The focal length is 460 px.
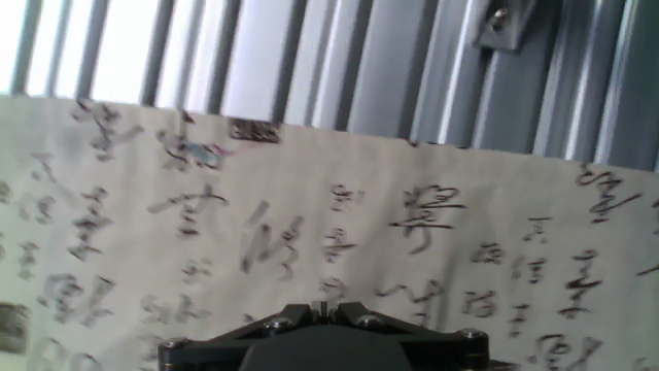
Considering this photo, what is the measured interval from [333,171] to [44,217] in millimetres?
177

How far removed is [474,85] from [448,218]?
0.279ft

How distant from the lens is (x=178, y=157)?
28.4cm

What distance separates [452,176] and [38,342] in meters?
0.272

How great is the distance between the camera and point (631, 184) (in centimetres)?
28.4

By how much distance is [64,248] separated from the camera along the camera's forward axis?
0.284 metres

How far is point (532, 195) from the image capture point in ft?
0.939

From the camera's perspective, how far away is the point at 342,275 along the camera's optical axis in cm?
28.7

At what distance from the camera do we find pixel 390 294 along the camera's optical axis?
28.6 centimetres

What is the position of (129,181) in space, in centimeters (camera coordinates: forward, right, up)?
(28.4, -12.4, 0.0)

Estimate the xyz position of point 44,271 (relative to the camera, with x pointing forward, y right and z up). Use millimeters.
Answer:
(284, -175, -55)

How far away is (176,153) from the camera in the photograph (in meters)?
0.284

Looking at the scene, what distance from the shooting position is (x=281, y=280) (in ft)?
0.941

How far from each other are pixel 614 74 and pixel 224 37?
243 mm

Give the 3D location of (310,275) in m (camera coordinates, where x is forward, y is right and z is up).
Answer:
(0.287, -0.014, -0.058)

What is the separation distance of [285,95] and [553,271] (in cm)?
19.8

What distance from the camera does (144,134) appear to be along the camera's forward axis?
283mm

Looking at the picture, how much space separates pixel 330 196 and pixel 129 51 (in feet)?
0.499
